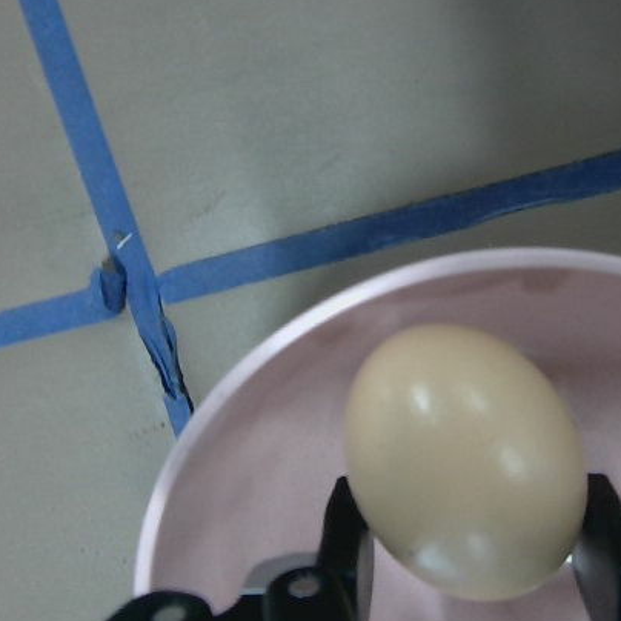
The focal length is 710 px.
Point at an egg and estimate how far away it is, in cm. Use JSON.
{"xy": [464, 460], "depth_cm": 13.3}
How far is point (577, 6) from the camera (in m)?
0.181
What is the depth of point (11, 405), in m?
0.205
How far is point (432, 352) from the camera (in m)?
0.143
